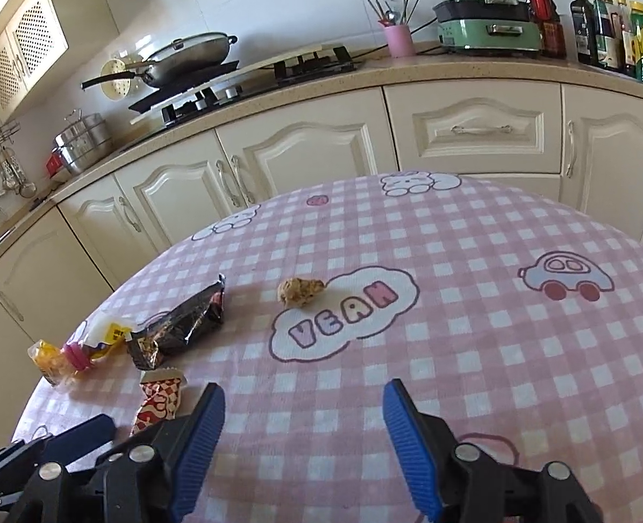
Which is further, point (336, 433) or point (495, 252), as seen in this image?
point (495, 252)

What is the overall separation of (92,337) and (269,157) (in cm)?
64.0

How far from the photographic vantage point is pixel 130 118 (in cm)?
131.5

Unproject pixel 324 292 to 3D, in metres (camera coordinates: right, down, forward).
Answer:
(0.002, 0.021, 0.218)

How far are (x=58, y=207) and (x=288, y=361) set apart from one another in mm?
1330

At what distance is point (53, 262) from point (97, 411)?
116.9cm

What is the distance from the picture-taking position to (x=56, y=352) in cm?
19.1

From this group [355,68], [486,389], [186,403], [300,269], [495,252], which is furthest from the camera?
[355,68]

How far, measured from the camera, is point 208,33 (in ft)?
2.651

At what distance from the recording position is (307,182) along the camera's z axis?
79.8 cm

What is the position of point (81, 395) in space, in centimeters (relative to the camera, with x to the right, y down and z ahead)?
(-18.8, 9.9, 19.5)

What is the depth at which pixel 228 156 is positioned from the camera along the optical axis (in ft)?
2.571

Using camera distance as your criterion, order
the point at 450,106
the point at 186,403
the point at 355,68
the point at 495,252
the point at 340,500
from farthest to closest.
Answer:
1. the point at 355,68
2. the point at 450,106
3. the point at 495,252
4. the point at 186,403
5. the point at 340,500

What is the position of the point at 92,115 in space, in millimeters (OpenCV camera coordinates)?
(-1041, -727, 1176)

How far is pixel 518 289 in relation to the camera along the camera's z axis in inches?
6.91

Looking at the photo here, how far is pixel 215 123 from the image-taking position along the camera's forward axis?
72.9 centimetres

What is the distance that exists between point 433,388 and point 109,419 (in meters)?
0.192

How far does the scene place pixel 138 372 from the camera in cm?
20.1

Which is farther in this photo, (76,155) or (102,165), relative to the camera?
(76,155)

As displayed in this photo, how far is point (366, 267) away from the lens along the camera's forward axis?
0.227m

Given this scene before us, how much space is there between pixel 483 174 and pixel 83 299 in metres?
1.431

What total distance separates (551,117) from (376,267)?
661 millimetres

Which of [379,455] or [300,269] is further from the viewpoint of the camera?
[300,269]
